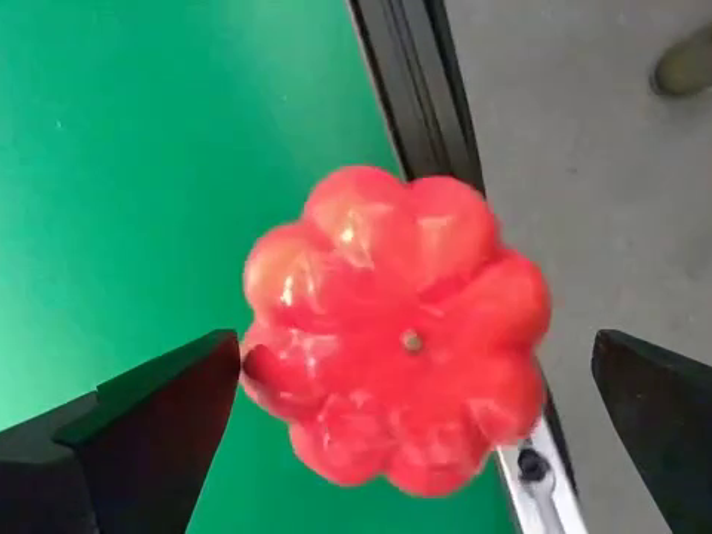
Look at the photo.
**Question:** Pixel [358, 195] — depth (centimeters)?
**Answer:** 10

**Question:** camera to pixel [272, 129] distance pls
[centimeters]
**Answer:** 16

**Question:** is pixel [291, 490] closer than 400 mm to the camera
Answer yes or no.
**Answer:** Yes

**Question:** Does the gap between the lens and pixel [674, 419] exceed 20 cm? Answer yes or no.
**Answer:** No

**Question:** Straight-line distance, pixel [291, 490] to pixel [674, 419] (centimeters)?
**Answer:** 15

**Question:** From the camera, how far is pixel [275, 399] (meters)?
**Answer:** 0.10

